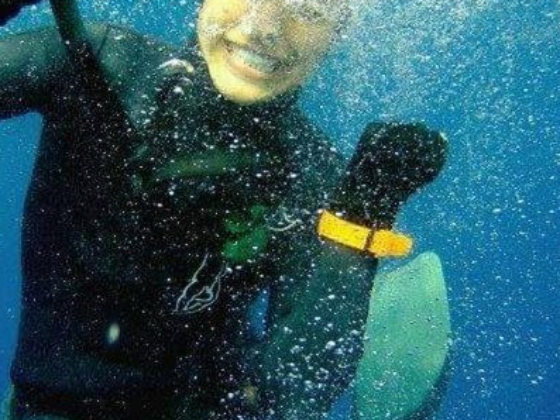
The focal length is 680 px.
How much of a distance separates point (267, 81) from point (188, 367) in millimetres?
1055

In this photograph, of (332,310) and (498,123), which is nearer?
(332,310)

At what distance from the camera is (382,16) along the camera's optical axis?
14.0 m

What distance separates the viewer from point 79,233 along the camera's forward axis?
7.04ft

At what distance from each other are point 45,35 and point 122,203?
0.58 meters

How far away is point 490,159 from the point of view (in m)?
41.9

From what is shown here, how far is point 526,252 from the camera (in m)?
49.2

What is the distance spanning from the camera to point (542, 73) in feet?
103

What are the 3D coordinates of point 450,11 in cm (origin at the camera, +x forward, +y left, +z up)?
(2316, -557, 651)

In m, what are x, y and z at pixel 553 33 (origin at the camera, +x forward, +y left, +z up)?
(22.41, -8.56, 5.56)

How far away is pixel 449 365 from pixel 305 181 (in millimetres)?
1536

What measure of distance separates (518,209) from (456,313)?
66.5 ft

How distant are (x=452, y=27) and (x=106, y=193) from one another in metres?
26.2

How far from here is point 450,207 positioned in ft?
112

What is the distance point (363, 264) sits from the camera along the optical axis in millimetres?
2210

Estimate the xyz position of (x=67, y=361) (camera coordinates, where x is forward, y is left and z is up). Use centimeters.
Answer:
(217, 70, -50)

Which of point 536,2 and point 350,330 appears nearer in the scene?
point 350,330

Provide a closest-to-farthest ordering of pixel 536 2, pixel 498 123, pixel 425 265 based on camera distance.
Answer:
pixel 425 265, pixel 536 2, pixel 498 123

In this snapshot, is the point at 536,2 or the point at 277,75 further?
the point at 536,2

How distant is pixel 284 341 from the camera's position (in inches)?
89.5

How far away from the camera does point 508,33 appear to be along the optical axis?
24.7 metres

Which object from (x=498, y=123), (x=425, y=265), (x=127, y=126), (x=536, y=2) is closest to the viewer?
(x=127, y=126)

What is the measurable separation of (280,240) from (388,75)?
77.1 feet
